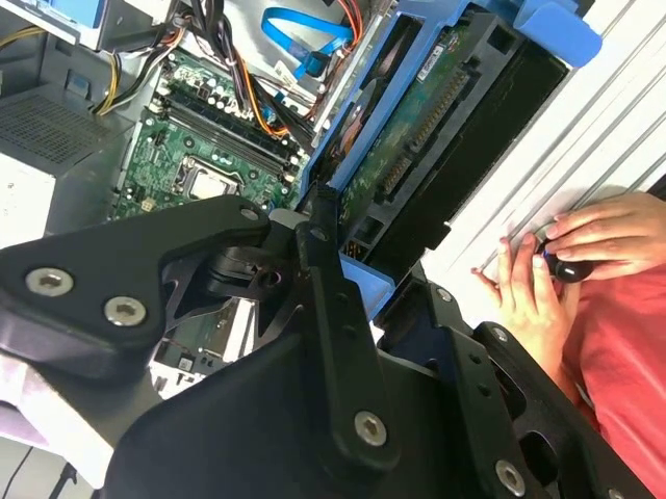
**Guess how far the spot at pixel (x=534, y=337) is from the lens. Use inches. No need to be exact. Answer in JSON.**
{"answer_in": 21}

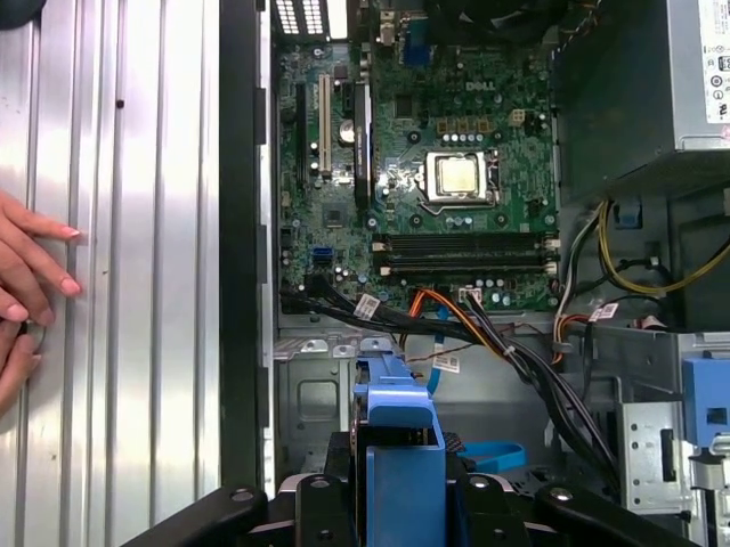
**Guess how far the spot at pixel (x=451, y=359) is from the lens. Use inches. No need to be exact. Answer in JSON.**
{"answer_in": 14}

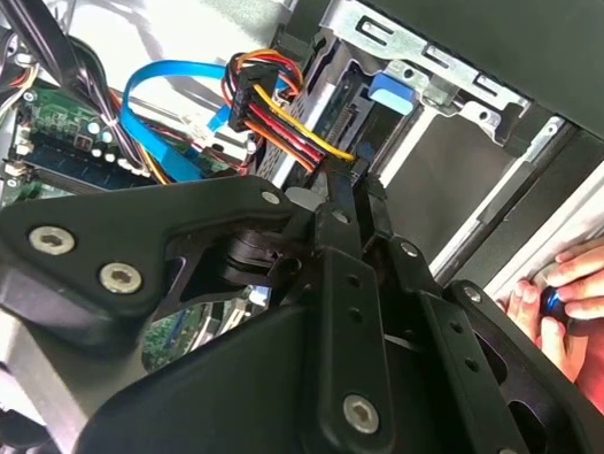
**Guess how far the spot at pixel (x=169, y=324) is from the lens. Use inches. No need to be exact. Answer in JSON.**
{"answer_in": 17}

